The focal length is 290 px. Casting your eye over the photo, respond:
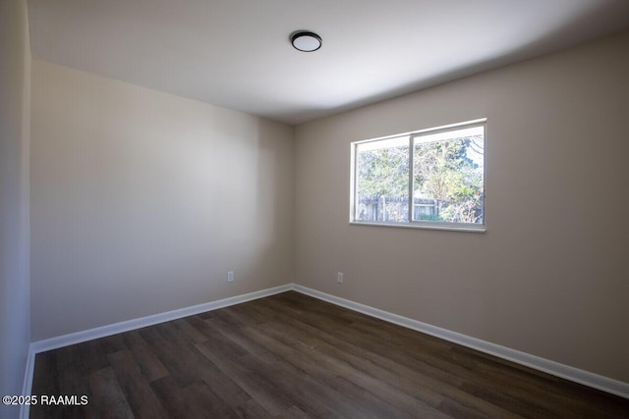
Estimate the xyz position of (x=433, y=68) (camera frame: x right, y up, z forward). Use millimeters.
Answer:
(1042, 1235, 2525)

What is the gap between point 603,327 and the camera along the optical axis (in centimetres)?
204

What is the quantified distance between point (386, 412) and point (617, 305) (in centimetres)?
175

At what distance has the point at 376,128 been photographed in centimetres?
338

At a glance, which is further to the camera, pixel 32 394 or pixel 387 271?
pixel 387 271

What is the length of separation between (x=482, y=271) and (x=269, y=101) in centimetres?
285

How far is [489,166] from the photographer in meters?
2.54

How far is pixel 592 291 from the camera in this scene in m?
2.08

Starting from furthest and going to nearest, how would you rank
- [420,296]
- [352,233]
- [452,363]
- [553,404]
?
1. [352,233]
2. [420,296]
3. [452,363]
4. [553,404]

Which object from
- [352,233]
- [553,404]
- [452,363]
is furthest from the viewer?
[352,233]

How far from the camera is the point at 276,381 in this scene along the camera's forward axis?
2111mm

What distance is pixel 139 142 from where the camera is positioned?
2967 millimetres

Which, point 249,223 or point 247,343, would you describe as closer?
point 247,343

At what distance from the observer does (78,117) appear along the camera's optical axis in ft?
8.60

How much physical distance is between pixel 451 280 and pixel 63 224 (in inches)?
141

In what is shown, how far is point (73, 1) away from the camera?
1.77m

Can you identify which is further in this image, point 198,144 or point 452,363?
point 198,144

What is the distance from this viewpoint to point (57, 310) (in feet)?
8.30

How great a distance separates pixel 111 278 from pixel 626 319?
4171 mm

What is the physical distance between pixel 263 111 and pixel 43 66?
2.11 metres

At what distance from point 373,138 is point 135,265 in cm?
294

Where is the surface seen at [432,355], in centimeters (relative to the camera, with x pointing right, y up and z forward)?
(102, -126, 248)

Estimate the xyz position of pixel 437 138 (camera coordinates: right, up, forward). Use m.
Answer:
(1.27, 0.73, 2.97)
